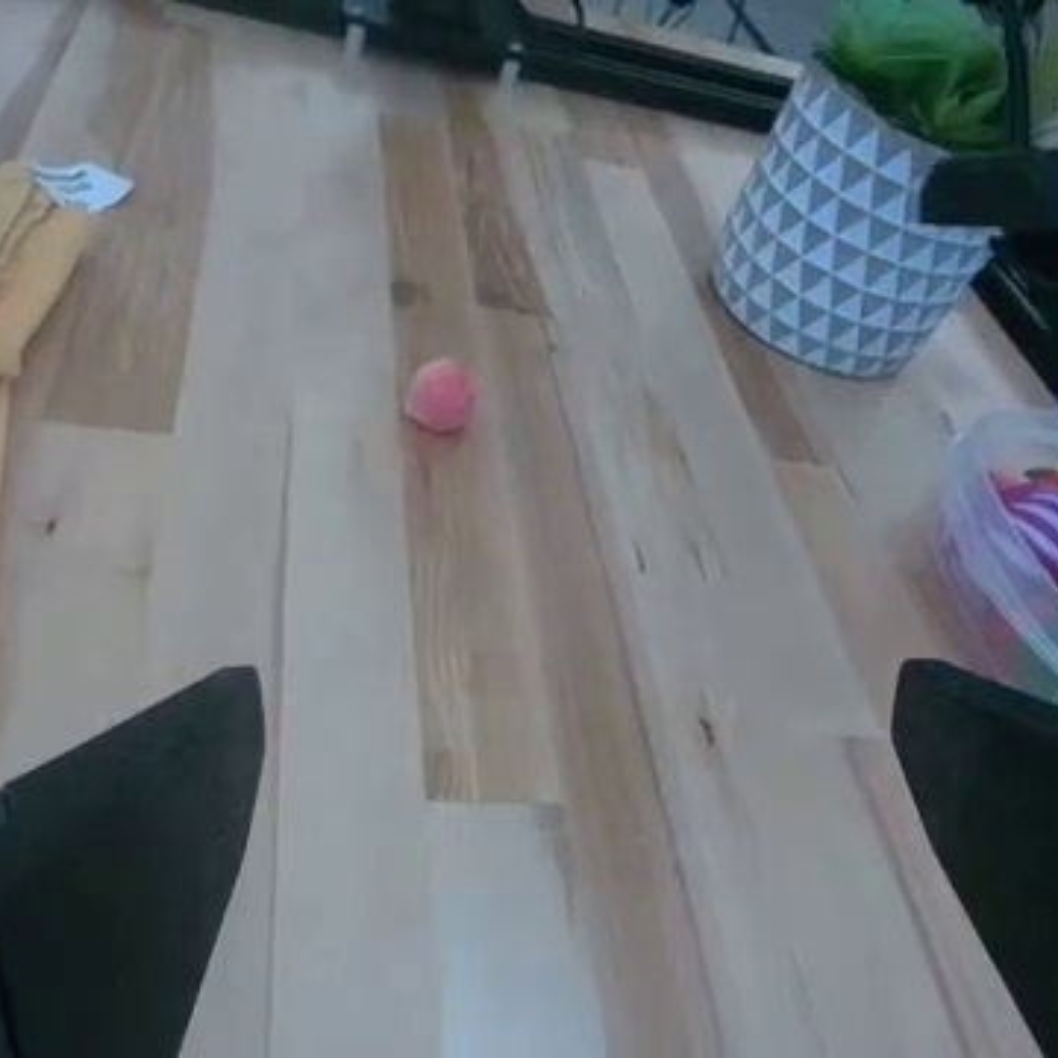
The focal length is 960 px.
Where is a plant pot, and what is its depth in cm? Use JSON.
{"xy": [844, 277], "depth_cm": 47.2}
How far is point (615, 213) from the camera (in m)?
0.576
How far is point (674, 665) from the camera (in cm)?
34.8
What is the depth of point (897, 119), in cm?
43.9
